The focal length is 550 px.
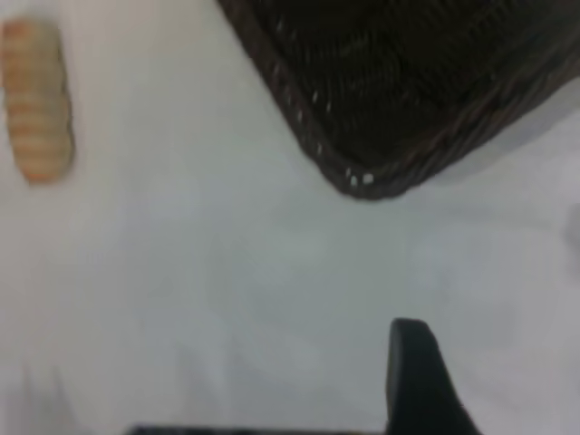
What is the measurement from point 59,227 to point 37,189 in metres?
0.046

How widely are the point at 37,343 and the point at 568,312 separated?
49.8 centimetres

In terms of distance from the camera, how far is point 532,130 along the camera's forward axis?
0.299 m

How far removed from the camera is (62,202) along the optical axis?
0.525 meters

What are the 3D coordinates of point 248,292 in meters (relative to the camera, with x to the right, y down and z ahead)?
(-0.028, 0.053, 0.417)

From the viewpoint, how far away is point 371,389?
370 millimetres

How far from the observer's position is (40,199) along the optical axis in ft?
1.785

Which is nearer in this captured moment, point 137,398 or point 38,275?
point 137,398

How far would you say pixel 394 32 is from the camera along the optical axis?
0.327m

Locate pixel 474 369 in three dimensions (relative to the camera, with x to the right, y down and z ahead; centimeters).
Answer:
(11.2, 8.8, 33.0)

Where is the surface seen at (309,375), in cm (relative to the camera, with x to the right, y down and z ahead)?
(1.7, 11.0, 39.5)

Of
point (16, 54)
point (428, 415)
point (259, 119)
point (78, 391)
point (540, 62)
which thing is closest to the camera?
point (428, 415)

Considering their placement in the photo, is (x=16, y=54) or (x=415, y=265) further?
(x=16, y=54)

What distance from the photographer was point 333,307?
37.8 cm

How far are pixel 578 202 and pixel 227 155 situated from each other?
0.769 ft

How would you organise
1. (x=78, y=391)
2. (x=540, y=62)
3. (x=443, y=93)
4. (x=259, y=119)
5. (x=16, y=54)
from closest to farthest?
(x=540, y=62), (x=443, y=93), (x=259, y=119), (x=16, y=54), (x=78, y=391)

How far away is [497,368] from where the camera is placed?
12.69 inches

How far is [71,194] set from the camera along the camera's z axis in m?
0.517

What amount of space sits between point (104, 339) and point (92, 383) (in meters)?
0.052

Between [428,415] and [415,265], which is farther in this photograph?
[415,265]

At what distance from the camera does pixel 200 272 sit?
1.446 ft

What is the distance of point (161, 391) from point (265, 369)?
0.390 feet

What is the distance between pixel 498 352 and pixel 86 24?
41.5 cm
